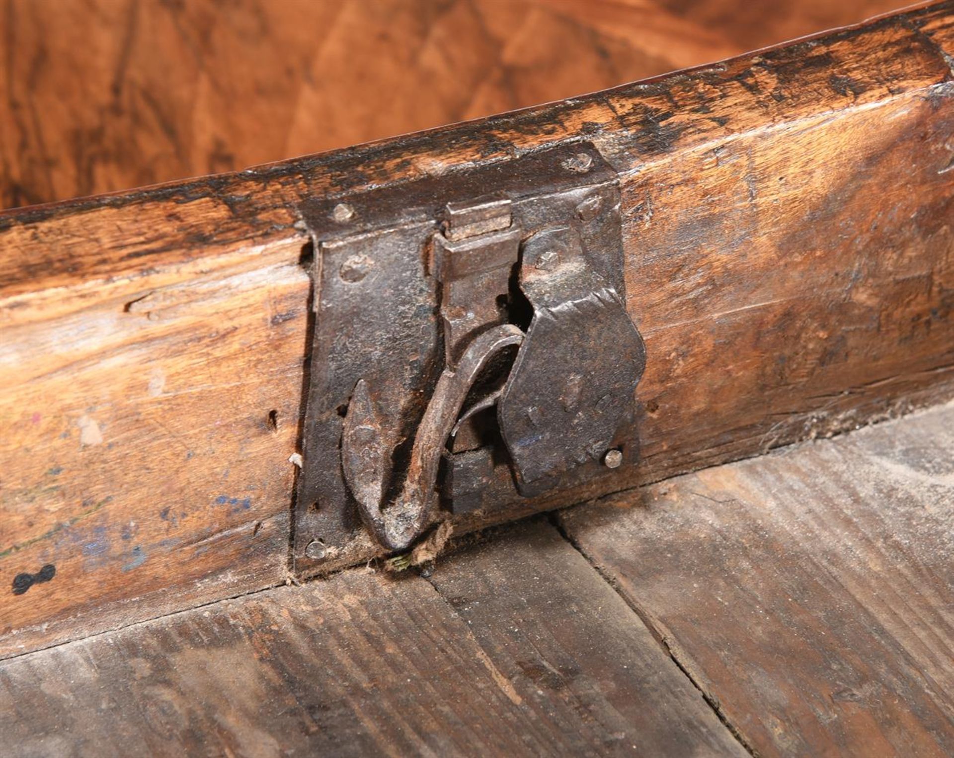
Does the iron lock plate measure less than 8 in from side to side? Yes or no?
Yes

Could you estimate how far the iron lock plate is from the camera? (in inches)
29.9 in

